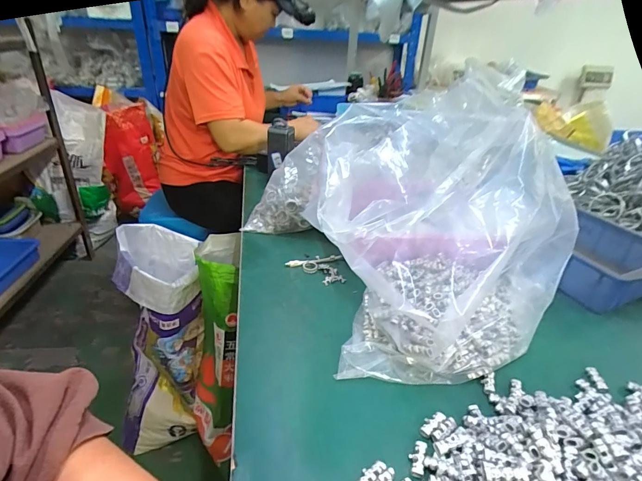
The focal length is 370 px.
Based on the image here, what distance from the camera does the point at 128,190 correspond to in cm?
184.4

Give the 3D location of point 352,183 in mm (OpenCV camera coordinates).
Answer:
(43, -77, 493)

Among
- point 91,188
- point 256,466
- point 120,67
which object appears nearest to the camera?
point 256,466

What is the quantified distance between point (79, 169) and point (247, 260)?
1.305 metres

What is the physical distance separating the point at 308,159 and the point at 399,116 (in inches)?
7.54

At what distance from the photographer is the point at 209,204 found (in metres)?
1.107

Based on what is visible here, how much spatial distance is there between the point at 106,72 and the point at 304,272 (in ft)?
7.161

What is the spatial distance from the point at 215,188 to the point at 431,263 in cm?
76.4

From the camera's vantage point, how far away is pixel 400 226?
335 mm

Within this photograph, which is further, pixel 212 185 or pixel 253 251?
pixel 212 185

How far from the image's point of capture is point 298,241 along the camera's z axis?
0.640 meters

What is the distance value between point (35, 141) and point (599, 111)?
2.274 meters

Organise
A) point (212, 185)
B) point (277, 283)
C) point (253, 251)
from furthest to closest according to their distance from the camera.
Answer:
point (212, 185), point (253, 251), point (277, 283)

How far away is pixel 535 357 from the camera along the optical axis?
1.465 feet

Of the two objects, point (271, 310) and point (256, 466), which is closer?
point (256, 466)

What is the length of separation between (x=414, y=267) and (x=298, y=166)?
294mm

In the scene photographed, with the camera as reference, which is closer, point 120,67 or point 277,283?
point 277,283

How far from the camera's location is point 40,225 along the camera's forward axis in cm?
152.8

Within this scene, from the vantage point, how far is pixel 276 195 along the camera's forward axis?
0.662 metres

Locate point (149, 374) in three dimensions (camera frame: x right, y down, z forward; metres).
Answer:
(-0.450, 0.353, 0.960)

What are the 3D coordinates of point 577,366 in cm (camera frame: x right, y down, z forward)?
(30.8, 15.2, 43.9)

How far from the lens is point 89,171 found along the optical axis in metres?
1.497

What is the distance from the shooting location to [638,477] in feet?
0.902
